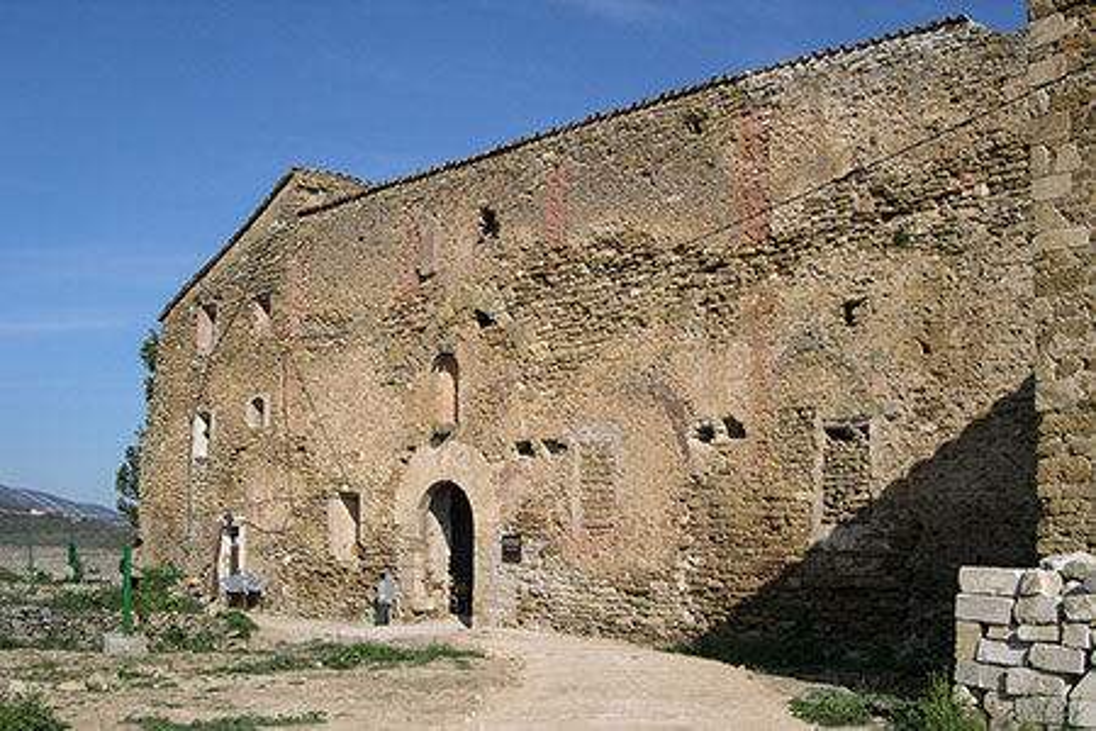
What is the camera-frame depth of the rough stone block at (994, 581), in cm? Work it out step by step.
Edges: (957, 579), (1019, 582)
True size across the view ≈ 37.2 cm
Apparent size = √((1019 − 957)² + (582 − 579)²) = 62 px
Focal length ≈ 1180 px
Distance = focal length × true size ÷ apparent size = 1180 × 37.2 ÷ 62 = 708.0 cm
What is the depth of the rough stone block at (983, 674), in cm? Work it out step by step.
Edges: (954, 671), (1004, 680)
True size across the view ≈ 30.0 cm
Apparent size = √((1004 − 954)² + (680 − 671)²) = 51 px
Distance = focal length × true size ÷ apparent size = 1180 × 30.0 ÷ 51 = 694.1 cm
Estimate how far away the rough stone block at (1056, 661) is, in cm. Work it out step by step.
Edges: (1027, 655), (1085, 662)
True size across the view ≈ 33.1 cm
Apparent size = √((1085 − 1027)² + (662 − 655)²) = 58 px
Distance = focal length × true size ÷ apparent size = 1180 × 33.1 ÷ 58 = 673.4 cm
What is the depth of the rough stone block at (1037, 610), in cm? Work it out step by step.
Edges: (1013, 610), (1059, 610)
True size across the view ≈ 26.1 cm
Apparent size = 1059 − 1013 = 46 px
Distance = focal length × true size ÷ apparent size = 1180 × 26.1 ÷ 46 = 669.5 cm
